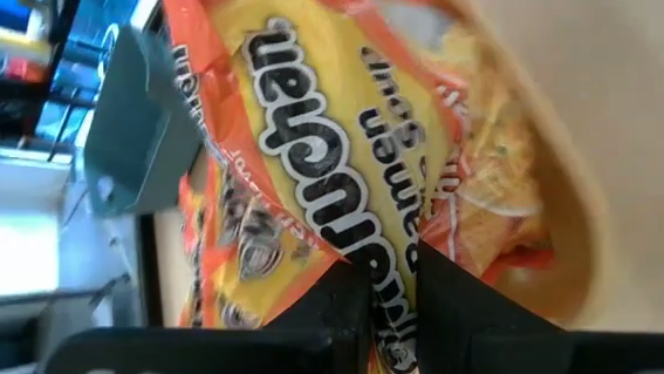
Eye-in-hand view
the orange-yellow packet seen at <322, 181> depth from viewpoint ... 8.4cm
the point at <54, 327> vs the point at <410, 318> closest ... the point at <410, 318>
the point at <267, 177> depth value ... 8.6cm
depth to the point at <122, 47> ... 44.0cm
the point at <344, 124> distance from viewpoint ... 8.5cm
